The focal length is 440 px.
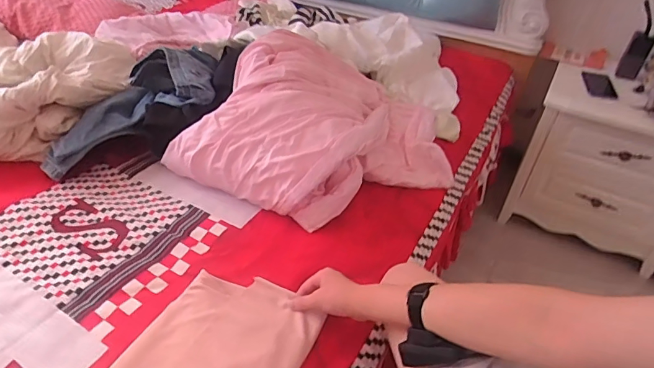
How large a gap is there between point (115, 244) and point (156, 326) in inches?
8.44

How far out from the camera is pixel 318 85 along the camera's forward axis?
0.936m

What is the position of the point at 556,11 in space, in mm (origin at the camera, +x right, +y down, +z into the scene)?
(665, -502, 1331)

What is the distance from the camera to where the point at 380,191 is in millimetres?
941

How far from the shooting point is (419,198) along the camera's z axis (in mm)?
969

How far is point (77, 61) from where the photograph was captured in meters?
1.067

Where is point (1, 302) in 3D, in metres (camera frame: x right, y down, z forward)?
(-0.509, 0.185, 0.657)

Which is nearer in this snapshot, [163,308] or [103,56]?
[163,308]

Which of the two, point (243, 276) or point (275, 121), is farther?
point (275, 121)

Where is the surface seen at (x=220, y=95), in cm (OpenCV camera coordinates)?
(-23.2, -19.3, 94.4)

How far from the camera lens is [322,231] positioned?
0.823m

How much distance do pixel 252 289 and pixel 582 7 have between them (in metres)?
1.265

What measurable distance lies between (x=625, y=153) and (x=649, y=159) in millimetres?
53

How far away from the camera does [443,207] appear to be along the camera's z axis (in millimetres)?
981

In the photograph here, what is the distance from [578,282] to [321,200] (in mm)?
1032

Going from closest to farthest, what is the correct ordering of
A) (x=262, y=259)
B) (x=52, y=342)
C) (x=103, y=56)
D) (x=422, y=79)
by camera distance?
(x=52, y=342)
(x=262, y=259)
(x=103, y=56)
(x=422, y=79)

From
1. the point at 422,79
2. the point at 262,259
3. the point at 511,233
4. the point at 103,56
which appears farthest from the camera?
the point at 511,233

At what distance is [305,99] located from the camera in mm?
879

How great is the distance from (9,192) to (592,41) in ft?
5.293

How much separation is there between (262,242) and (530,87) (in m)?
1.158

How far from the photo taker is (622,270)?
4.663 ft

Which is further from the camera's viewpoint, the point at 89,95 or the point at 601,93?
the point at 601,93

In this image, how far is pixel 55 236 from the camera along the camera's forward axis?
2.540 feet
